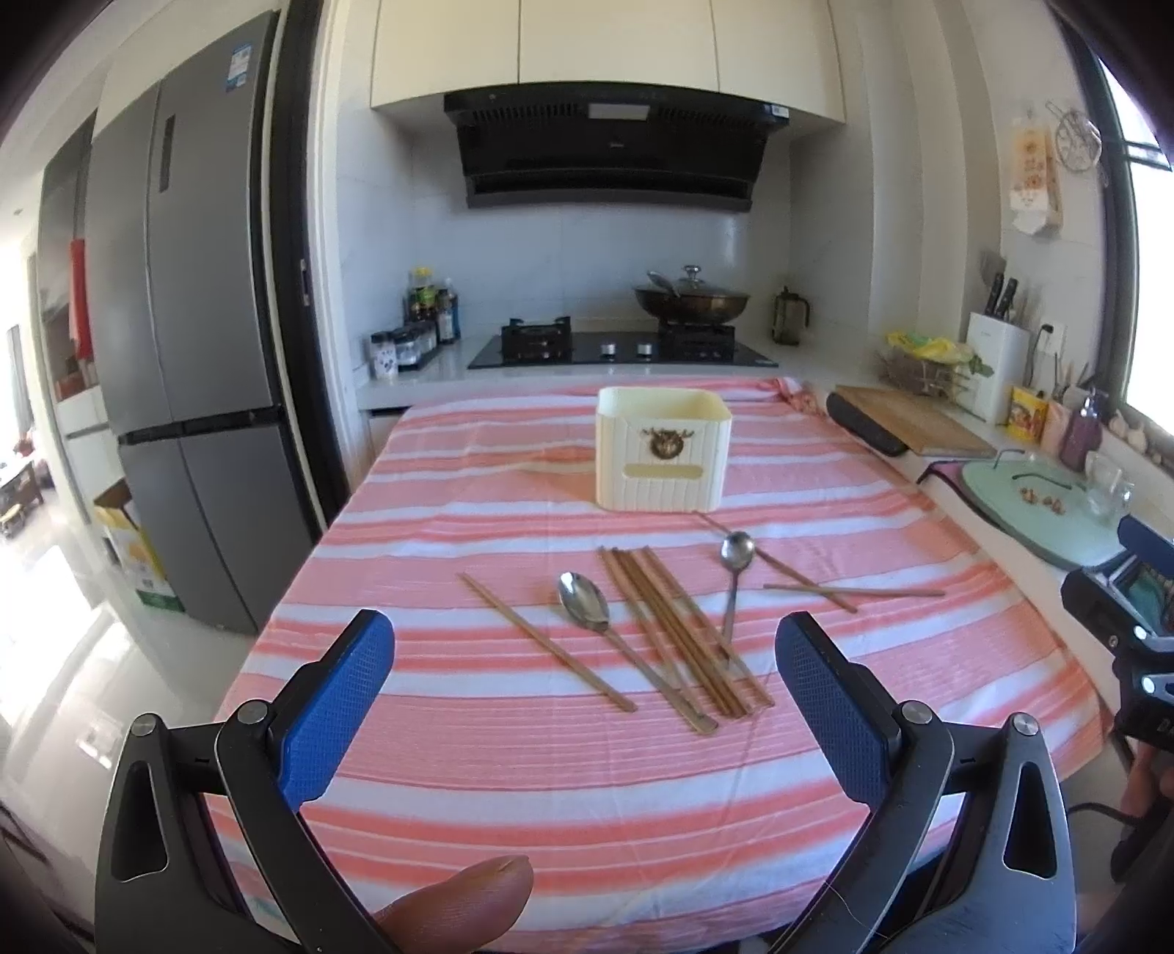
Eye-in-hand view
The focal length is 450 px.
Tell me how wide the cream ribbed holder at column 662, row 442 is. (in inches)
Approximately 6.1 in.

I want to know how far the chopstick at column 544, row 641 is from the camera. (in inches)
Approximately 14.7 in.

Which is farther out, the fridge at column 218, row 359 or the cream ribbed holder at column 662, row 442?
The fridge.

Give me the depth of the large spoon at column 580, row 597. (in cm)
Approximately 39.8 cm.

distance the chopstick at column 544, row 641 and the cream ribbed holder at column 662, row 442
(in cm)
Approximately 25.8 cm.

